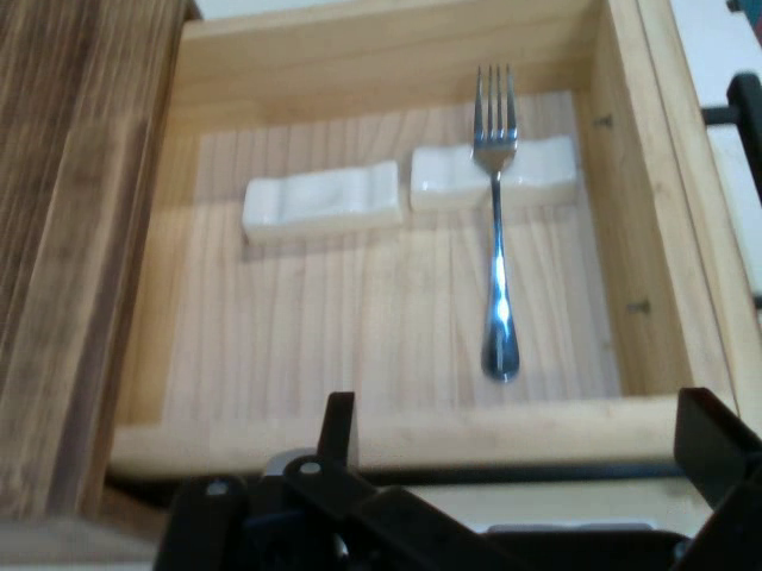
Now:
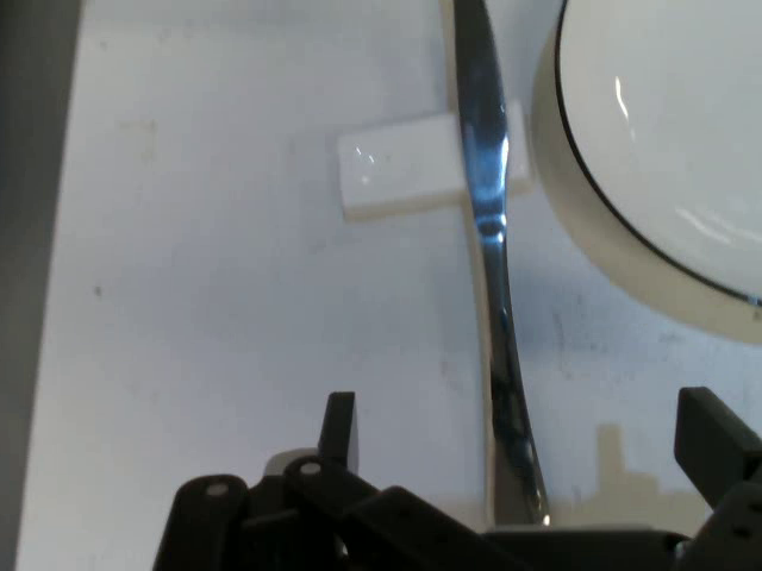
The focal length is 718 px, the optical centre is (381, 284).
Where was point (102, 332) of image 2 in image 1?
out of view
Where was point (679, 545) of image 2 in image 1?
on the gripper
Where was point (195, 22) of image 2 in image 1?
out of view
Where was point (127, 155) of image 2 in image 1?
out of view
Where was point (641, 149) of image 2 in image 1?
out of view
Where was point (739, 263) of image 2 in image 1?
out of view
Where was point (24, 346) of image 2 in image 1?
out of view
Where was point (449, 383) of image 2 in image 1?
out of view
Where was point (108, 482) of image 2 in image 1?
out of view
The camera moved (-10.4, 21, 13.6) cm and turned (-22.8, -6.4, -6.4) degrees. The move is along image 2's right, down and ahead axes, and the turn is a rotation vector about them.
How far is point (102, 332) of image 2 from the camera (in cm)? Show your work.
Same point in image 1: out of view, so can't triangulate
Depth by eye: about 31.5 cm
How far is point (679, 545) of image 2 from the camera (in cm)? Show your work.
Same point in image 1: it moves with the camera, so can't triangulate
Depth by eye: about 10.2 cm
